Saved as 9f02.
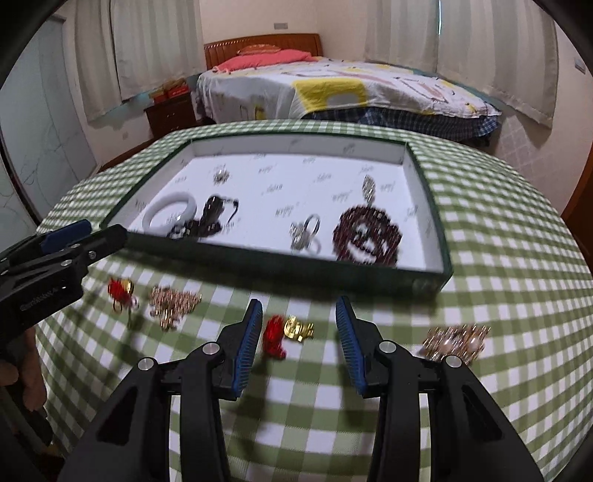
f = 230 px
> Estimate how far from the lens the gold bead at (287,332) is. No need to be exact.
14 centimetres
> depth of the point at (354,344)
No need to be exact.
8 centimetres
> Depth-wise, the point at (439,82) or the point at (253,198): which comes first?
the point at (253,198)
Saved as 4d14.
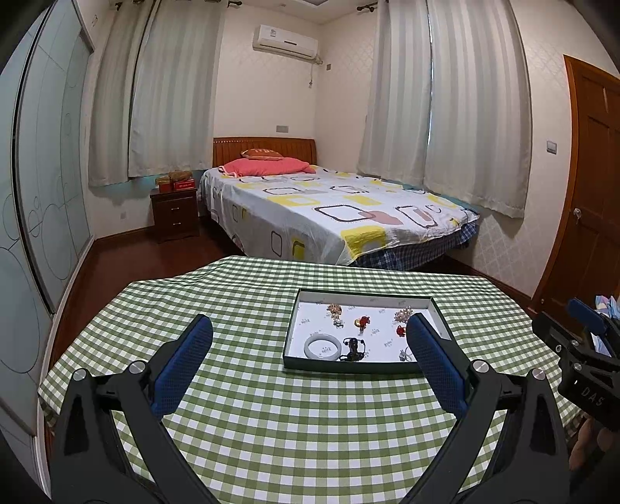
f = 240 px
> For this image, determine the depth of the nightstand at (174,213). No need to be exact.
196 centimetres
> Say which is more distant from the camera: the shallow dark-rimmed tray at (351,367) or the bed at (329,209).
the bed
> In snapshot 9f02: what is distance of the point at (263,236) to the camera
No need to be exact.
20 centimetres
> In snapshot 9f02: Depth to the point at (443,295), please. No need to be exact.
15 centimetres
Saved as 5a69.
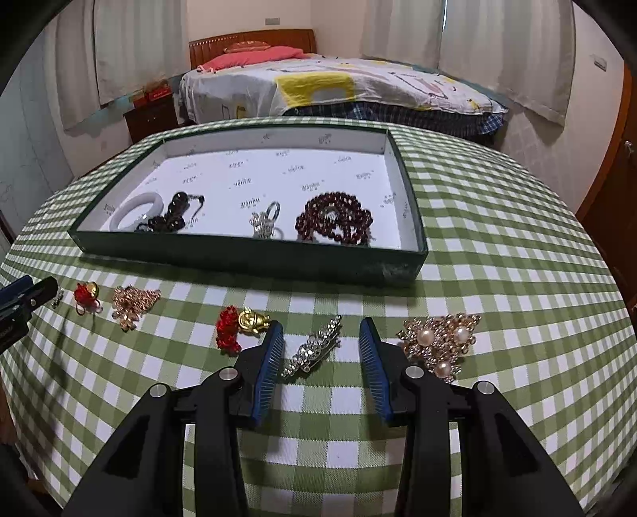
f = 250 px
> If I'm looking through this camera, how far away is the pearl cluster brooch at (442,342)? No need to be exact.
11 centimetres
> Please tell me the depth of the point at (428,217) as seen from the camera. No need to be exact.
20 centimetres
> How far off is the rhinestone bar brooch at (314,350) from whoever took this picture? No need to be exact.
12 centimetres
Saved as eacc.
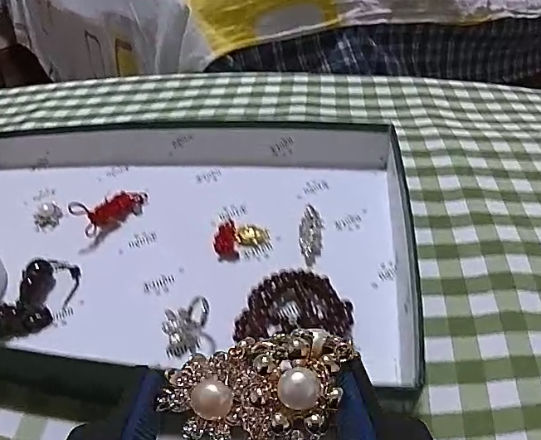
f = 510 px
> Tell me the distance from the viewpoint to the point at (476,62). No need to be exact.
89 centimetres
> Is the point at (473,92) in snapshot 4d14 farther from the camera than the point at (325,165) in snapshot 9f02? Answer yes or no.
yes
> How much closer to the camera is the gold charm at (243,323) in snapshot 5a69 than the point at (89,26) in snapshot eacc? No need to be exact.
74 centimetres
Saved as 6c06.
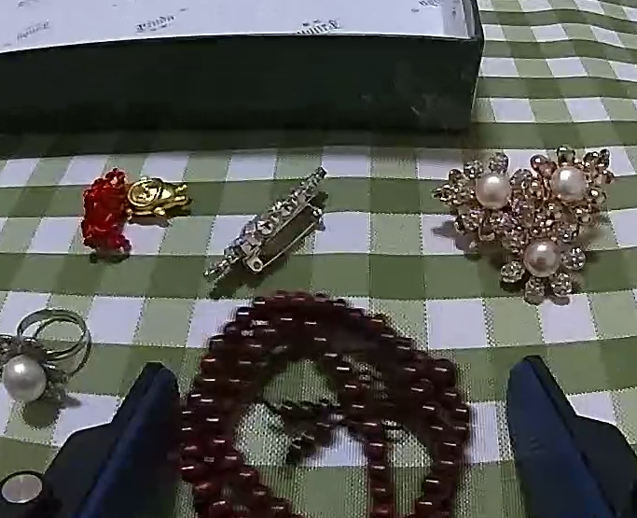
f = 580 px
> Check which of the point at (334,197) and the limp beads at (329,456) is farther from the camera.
the point at (334,197)
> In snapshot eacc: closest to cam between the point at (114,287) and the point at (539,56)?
the point at (114,287)
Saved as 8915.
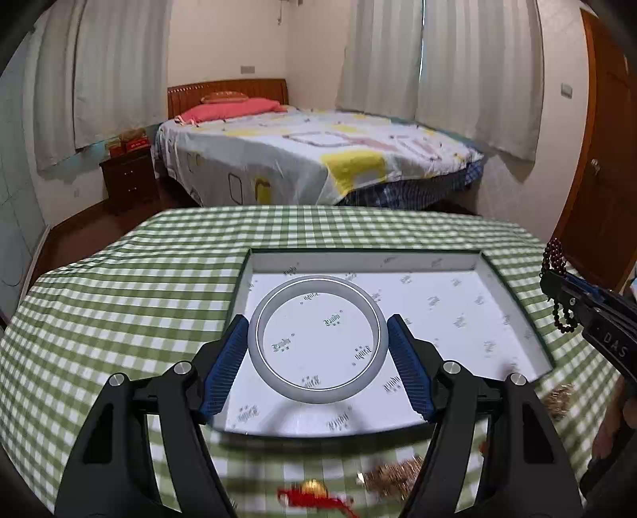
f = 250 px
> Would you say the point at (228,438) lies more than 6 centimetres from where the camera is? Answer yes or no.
yes
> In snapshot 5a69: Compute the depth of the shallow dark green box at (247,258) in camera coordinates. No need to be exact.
14 centimetres
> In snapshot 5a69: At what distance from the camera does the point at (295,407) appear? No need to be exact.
11 centimetres
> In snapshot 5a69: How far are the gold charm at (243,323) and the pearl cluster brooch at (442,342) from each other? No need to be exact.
11 centimetres
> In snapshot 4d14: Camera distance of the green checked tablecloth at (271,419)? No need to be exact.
28 centimetres
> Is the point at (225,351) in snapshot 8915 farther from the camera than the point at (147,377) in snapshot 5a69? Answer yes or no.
no
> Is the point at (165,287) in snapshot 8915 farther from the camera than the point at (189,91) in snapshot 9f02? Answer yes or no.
no
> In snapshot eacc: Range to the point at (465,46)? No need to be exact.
84 centimetres
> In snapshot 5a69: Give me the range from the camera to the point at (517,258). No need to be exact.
17 centimetres
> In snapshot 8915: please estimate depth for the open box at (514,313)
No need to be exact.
23 centimetres
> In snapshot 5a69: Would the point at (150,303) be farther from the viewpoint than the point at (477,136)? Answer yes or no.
no
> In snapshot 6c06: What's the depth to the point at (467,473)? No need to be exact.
11 centimetres
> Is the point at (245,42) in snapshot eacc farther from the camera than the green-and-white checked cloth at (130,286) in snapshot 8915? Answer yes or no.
yes
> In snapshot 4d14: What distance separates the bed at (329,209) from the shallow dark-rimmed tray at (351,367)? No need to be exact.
78 centimetres
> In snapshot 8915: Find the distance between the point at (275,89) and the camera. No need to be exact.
227 centimetres
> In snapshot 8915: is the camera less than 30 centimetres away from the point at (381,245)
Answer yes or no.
no
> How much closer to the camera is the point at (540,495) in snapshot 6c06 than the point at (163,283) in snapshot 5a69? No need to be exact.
6 centimetres
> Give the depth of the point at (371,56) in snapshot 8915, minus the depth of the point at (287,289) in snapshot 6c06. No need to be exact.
129 centimetres
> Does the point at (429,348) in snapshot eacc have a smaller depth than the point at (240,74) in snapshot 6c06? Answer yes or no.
no
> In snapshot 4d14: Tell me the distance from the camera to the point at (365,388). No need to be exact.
34 centimetres
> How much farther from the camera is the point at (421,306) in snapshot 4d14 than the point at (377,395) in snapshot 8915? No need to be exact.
35 centimetres
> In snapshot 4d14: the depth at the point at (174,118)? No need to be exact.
182 centimetres
